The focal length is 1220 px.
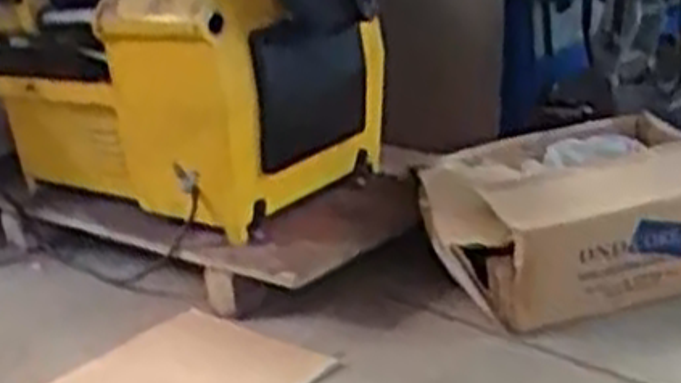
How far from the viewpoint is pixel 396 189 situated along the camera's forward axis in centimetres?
172.0

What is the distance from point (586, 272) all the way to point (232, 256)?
44.8cm

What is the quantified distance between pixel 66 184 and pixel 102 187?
88 mm

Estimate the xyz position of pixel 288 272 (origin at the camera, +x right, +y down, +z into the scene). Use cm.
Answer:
(-6.1, 9.7, 145.7)

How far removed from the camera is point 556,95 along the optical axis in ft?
7.144

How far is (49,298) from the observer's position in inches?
69.47

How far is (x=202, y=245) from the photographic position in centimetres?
161.1

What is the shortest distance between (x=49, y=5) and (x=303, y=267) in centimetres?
55.8

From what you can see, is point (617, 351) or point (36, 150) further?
point (36, 150)

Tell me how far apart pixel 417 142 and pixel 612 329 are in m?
0.615

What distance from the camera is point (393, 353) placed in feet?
4.652

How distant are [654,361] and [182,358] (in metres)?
0.555

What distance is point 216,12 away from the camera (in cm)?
152.1

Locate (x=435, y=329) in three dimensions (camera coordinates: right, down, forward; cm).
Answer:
(11.4, 16.5, 146.3)

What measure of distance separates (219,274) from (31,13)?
47.2cm

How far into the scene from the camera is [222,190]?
157.5 centimetres

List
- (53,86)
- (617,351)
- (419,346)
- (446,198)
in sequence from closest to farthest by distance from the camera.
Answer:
(617,351) → (419,346) → (446,198) → (53,86)

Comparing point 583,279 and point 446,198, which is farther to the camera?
point 446,198

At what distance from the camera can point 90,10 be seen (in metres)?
1.638

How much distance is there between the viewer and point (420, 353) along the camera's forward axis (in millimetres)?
1398

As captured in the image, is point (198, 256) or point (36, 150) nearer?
point (198, 256)

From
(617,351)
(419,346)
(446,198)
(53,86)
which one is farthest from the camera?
(53,86)

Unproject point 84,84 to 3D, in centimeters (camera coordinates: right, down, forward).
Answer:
(-36.1, -15.1, 172.9)
